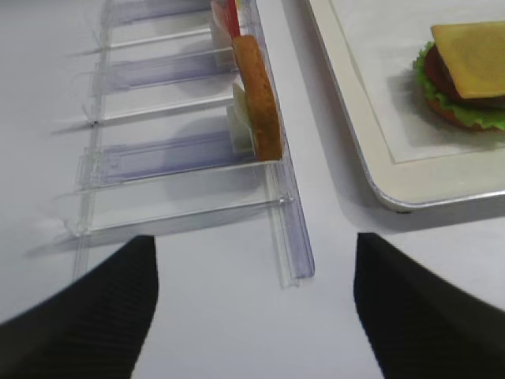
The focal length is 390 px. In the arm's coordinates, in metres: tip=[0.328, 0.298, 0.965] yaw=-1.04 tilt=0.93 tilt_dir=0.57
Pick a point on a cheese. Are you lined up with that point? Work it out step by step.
Cheese: pixel (470, 47)
Spot straight below the gripper: (266, 342)
Error right in the image ~ 0.177 m
Error up in the image ~ 0.216 m
Image right, in the arm's axes = (cos(yaw), sin(yaw)) = (cos(-1.04), sin(-1.04)) = (0.506, -0.862)
Image up, in the arm's axes = (-sin(yaw), cos(yaw)) = (0.862, 0.506)
Move = error right * image right + error up * image up = 0.177 * (0.506, -0.862) + 0.216 * (0.862, 0.506) = (0.276, -0.043) m
Goal = tip + move = (0.328, 0.298) + (0.276, -0.043) = (0.604, 0.255) m
Distance to move = sqrt(0.276**2 + (-0.043)**2) = 0.279 m
Lined up (within 0.02 m)? 0.279 >= 0.02, so no
